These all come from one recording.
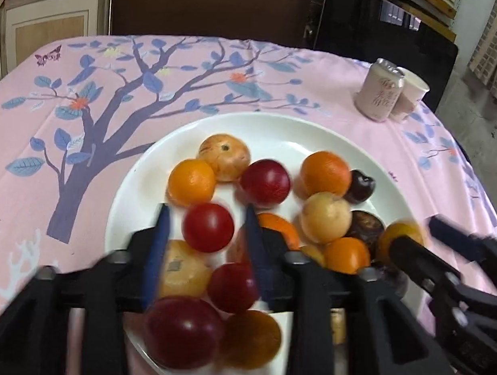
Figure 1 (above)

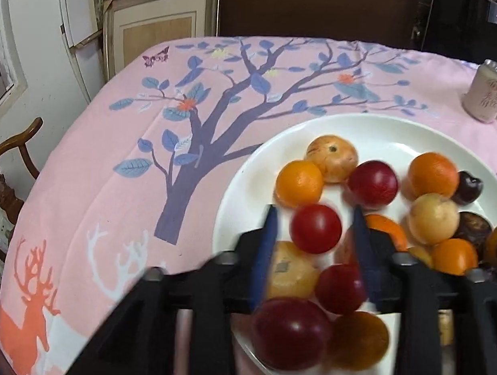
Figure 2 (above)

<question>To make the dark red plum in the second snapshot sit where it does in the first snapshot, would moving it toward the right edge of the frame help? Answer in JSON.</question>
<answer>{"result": "no"}</answer>
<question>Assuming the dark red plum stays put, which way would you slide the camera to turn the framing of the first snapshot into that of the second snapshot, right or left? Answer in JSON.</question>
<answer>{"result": "left"}</answer>
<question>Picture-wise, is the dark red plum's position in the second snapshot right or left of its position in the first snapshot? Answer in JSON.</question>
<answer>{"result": "right"}</answer>
